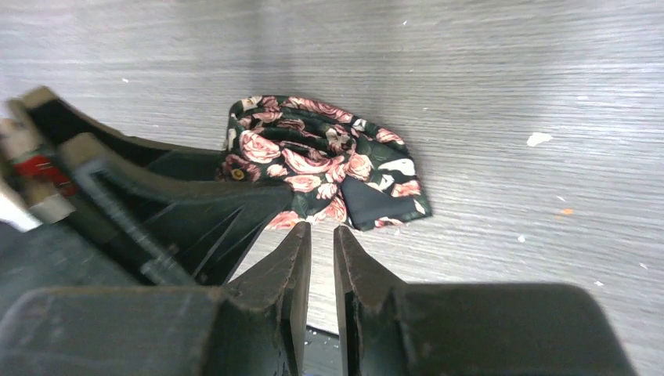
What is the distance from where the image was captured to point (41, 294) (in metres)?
0.034

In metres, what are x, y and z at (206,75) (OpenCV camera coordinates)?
(-0.092, -0.088, 0.254)

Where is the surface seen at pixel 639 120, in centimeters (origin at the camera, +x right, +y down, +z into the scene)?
(15.2, -3.5, 16.3)

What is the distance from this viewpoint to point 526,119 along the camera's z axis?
18.2 cm

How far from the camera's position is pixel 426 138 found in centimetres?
20.7

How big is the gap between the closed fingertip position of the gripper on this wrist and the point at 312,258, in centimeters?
13.8

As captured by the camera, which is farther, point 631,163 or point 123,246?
point 631,163

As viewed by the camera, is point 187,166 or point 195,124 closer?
point 187,166

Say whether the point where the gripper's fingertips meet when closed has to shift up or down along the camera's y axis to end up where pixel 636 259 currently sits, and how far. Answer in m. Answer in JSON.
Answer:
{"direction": "down", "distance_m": 0.020}

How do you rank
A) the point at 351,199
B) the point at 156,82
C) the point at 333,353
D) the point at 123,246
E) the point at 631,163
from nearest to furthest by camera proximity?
the point at 123,246 < the point at 631,163 < the point at 351,199 < the point at 156,82 < the point at 333,353

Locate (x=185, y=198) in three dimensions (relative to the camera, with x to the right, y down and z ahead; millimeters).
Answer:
(-61, 3, 144)

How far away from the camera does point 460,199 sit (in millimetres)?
213

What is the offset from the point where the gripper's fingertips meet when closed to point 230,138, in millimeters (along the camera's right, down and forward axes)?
(-50, -48, 35)

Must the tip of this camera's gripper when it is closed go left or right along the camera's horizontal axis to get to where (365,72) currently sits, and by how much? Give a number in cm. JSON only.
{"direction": "right", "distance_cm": 2.6}

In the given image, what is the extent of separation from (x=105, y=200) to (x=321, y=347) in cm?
25.9

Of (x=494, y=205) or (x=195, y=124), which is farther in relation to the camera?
(x=195, y=124)

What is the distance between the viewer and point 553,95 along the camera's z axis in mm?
173

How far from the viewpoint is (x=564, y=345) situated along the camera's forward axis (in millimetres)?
31

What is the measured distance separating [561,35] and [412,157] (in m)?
0.095

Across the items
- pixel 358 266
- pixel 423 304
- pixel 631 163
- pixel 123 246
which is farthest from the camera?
pixel 631 163

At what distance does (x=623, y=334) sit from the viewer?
205 millimetres

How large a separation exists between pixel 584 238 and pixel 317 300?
20.1 centimetres

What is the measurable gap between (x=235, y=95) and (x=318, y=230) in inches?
4.74

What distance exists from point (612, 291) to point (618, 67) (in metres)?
0.128

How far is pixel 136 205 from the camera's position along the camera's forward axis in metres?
0.132

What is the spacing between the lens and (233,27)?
23.0 centimetres

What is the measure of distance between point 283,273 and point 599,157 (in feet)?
0.593
